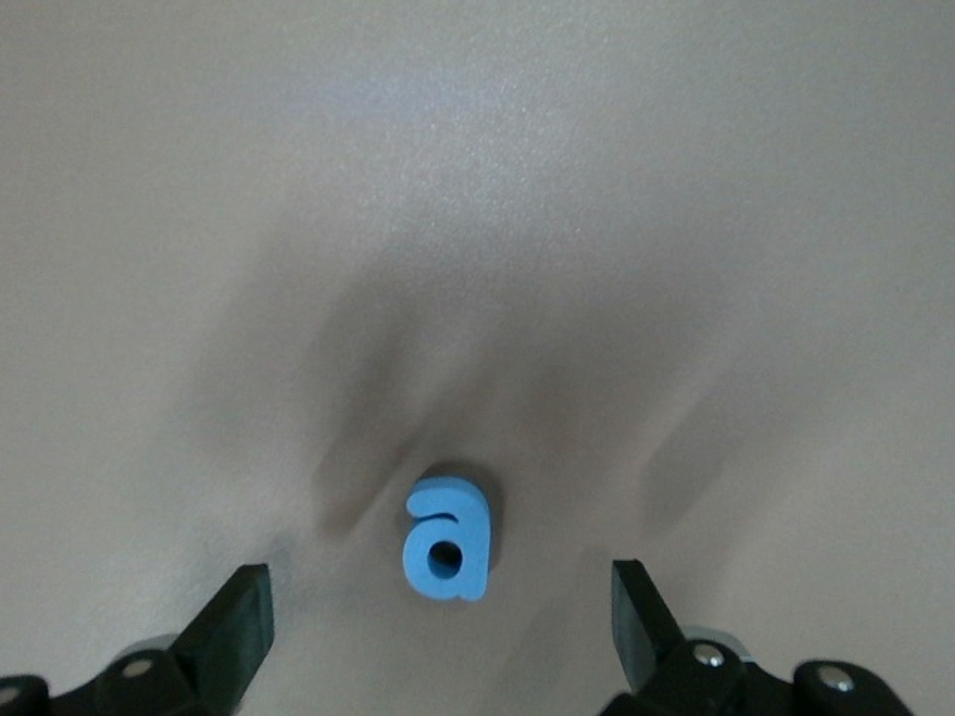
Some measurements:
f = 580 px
(1) Fingertips: closer than 0.81 inches to the blue letter?
Solution: yes
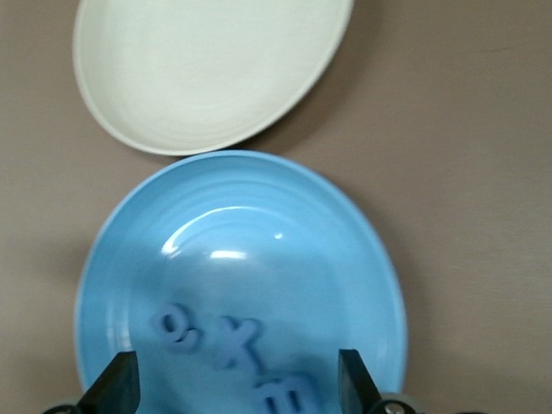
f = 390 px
(2) Fingertips: closer than 4 inches to the blue plate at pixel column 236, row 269?
Solution: yes
